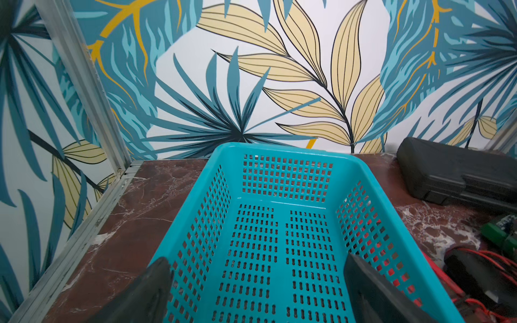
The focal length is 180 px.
Input: What forward distance along the gripper's axis separates the fingertips from the basket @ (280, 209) (cm)? Reply in plain English.
Output: The basket: 21.1cm.
Input: Could you work out how far sideways the hand must move to line up with the basket (cm)? Reply in plain English.
Output: Roughly 4.5cm right.
